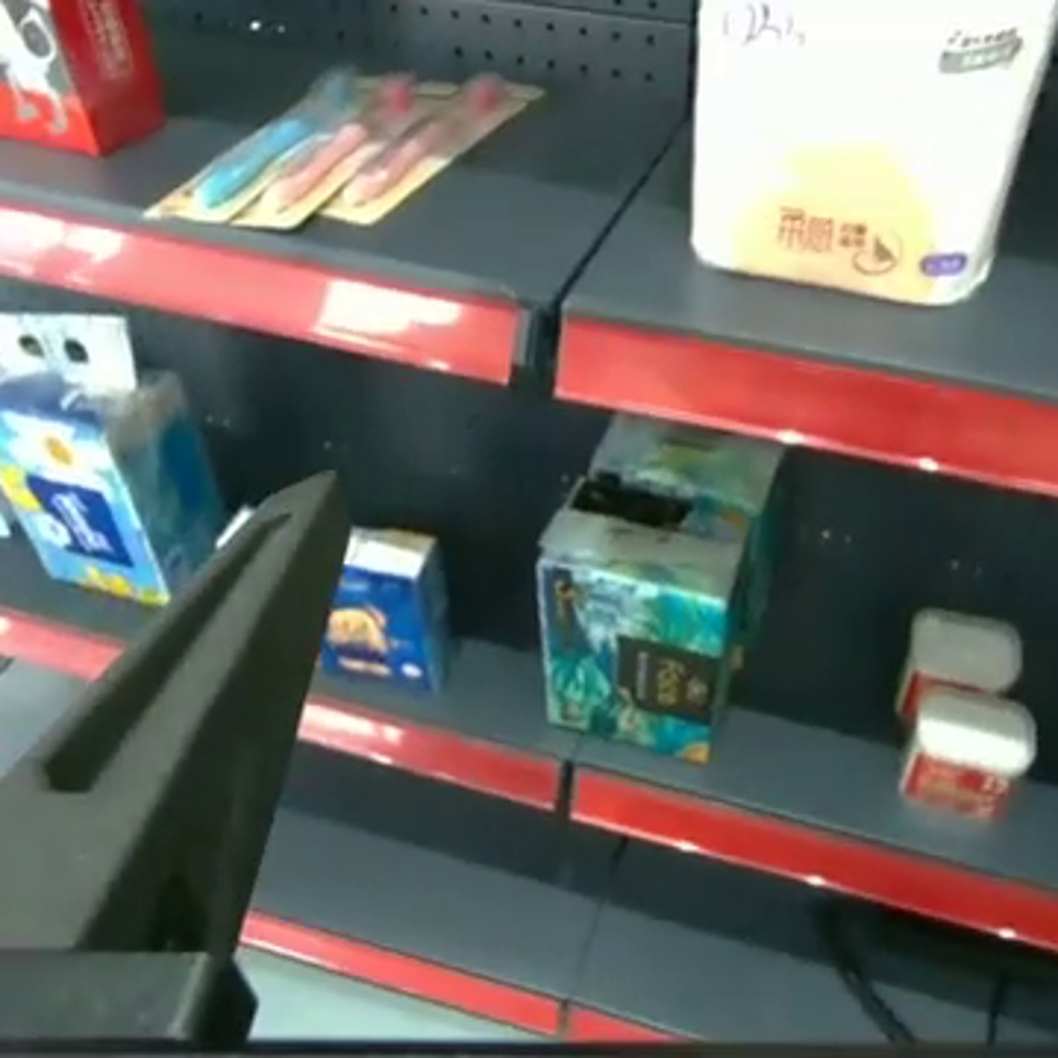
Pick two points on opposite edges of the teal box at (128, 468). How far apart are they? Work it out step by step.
Physical size ≈ 15.9 cm
Endpoints: (21, 522), (197, 434)
Size in pixels = √((197 − 21)² + (522 − 434)²) = 197 px
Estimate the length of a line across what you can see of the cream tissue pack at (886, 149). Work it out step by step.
Physical size ≈ 15.4 cm
Endpoints: (694, 145), (1017, 153)
Size in pixels = √((1017 − 694)² + (153 − 145)²) = 323 px
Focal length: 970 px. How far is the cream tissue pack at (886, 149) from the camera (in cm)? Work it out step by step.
Distance from the camera = focal length × physical size / size in pixels = 970 × 15.4 / 323 = 46.2 cm
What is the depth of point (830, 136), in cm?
45.5
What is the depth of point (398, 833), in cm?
104.1
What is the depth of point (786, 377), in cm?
46.2
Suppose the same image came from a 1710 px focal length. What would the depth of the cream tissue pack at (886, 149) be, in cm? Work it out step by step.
Distance from the camera = focal length × physical size / size in pixels = 1710 × 15.4 / 323 = 81.5 cm
